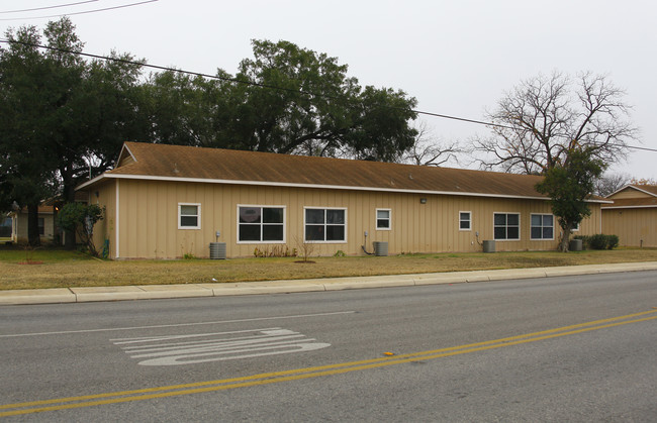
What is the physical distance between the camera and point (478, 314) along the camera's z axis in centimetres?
1048

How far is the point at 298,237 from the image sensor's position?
79.7 feet

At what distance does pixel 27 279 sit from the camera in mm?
14102

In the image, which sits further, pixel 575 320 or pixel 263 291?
pixel 263 291

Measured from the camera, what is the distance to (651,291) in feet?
46.8

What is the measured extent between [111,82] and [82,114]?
302 centimetres

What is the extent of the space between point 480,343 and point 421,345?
0.86 metres

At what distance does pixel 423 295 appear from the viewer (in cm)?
1370

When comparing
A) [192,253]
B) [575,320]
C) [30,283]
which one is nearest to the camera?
[575,320]

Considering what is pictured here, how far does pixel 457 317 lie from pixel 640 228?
3539cm

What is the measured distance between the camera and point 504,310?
36.0 feet

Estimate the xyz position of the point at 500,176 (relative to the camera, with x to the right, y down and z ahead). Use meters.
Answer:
(10.99, -2.26, 35.53)

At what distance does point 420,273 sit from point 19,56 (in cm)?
2556

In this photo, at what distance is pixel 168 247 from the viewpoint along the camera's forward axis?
2153 centimetres

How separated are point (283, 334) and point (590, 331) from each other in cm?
480

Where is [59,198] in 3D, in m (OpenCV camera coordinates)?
(-16.79, -0.82, 34.72)

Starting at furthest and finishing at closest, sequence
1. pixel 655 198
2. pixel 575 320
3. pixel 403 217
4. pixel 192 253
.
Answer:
1. pixel 655 198
2. pixel 403 217
3. pixel 192 253
4. pixel 575 320

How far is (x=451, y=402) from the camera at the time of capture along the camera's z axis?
5.20 m

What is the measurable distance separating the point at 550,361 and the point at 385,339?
2256 millimetres

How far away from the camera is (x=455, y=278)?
17.5m

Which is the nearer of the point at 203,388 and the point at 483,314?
the point at 203,388

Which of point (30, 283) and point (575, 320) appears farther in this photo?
point (30, 283)

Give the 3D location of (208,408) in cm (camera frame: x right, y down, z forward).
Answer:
(-106, 174, 491)
